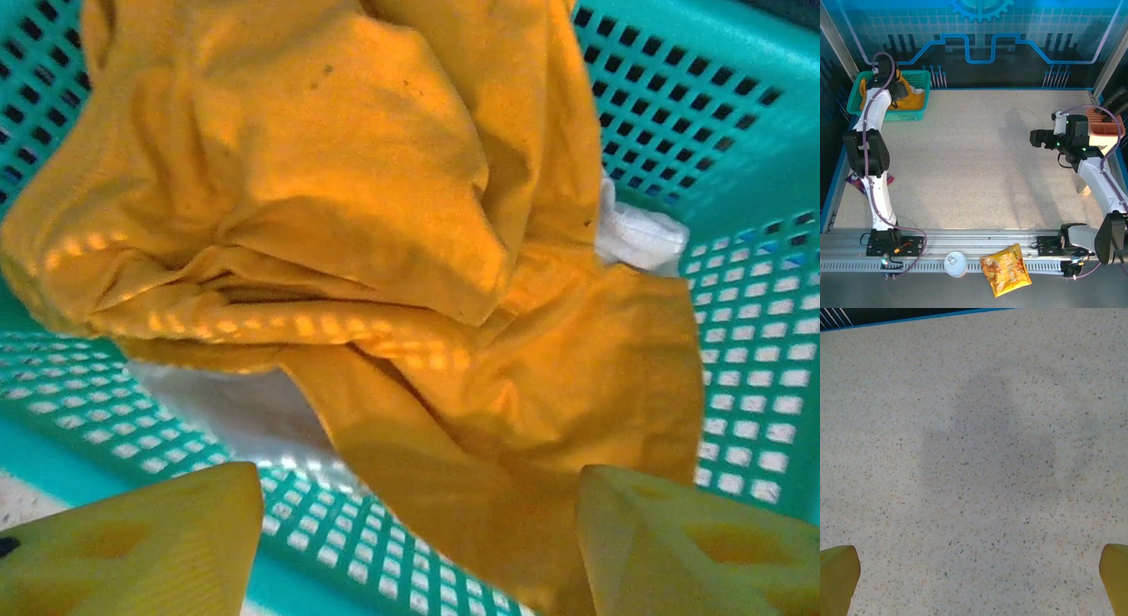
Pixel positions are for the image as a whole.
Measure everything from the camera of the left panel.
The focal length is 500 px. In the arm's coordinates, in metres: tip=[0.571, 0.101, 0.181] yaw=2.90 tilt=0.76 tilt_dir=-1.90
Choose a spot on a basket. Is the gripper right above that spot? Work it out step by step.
Basket: pixel (756, 296)
Where the gripper would land: (395, 472)
Gap right in the picture ~ 0.150 m
Gap up in the picture ~ 0.071 m
Picture right, in the arm's axes = (cos(yaw), sin(yaw)) = (cos(2.90), sin(2.90)) = (-0.971, 0.239)
Picture up, in the arm's axes = (-sin(yaw), cos(yaw)) = (-0.239, -0.971)
Move = gap right * picture right + gap up * picture up = 0.150 * (-0.971, 0.239) + 0.071 * (-0.239, -0.971) = (-0.163, -0.033) m
Goal = tip + move = (0.571, 0.101) + (-0.163, -0.033) = (0.408, 0.068) m
Length of the move = sqrt((-0.163)**2 + (-0.033)**2) = 0.166 m
Lined up (within 0.02 m)? 0.166 >= 0.02, so no
